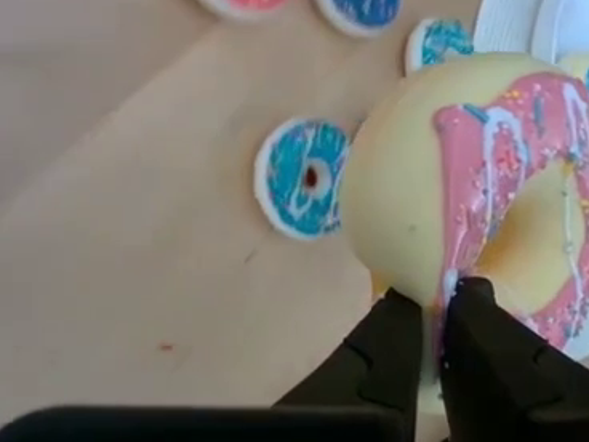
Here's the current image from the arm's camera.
- Guess how far the spot at <269, 239> is from the lens. [centimetres] Leave out the unit.
= 21.8
- Can you tell if the spot at <247, 117> is more than 11 centimetres away from the camera?
= yes
- Given the spot at <340, 231> and the spot at <157, 176>, return the one farther from the camera.
= spot at <340, 231>
- Is the spot at <221, 295> nearer the camera than the spot at <565, 184> is?
= no
- Say the depth of the spot at <522, 136>. [centimetres] Leave out the unit.
= 9.4
